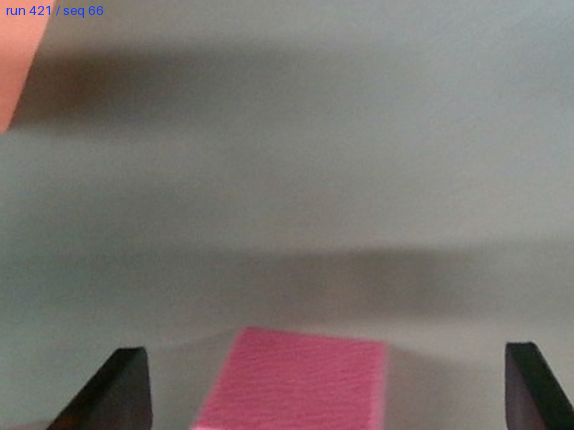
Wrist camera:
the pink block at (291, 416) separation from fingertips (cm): 4.9
